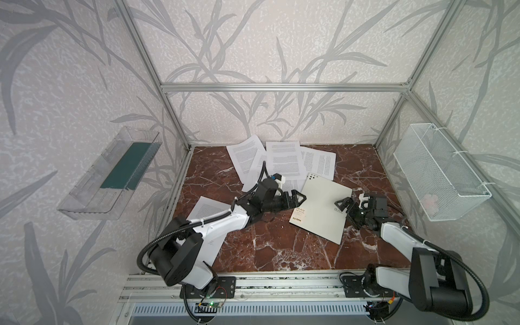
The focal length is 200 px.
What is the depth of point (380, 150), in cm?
126.8
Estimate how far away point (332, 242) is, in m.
0.861
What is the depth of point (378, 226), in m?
0.660
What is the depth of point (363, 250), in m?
0.851
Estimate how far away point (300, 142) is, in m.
1.260
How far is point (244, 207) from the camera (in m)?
0.626
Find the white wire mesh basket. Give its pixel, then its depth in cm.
(441, 188), 78.9 cm
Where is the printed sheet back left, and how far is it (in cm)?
(244, 151), 121.5 cm
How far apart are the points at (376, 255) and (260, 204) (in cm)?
56.5
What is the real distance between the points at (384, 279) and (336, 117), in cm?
81.1
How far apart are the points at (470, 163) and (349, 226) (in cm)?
49.1
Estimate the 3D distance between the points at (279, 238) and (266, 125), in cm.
63.1
